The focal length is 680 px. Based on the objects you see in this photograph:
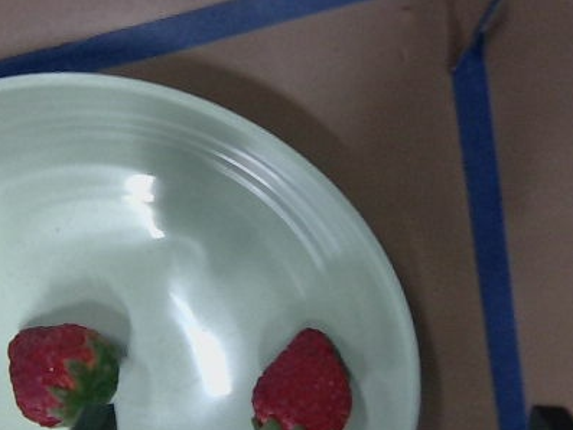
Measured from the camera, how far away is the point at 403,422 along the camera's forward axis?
21.6 cm

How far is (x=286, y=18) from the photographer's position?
7.53 inches

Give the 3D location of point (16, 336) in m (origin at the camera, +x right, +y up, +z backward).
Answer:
(-0.083, -0.038, -0.205)

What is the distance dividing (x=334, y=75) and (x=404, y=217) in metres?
0.049

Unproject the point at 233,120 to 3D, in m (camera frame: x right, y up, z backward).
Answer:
(-0.015, 0.026, -0.183)

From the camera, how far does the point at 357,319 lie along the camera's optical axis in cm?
21.1

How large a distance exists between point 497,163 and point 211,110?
0.289 ft

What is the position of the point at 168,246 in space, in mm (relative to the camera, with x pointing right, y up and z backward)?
(-37, -10, -208)

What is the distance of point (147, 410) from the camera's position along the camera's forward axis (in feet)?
0.750

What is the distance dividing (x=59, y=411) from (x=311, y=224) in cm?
9.1

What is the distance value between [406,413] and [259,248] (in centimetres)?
7.0

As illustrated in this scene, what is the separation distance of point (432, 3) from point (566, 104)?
50mm

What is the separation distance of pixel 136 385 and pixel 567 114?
16.1 centimetres

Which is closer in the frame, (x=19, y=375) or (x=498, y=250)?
(x=19, y=375)

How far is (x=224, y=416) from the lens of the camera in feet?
0.750

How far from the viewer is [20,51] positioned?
195 millimetres

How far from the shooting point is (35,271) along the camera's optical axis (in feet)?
0.696

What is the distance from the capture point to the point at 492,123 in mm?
201

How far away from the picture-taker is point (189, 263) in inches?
8.27
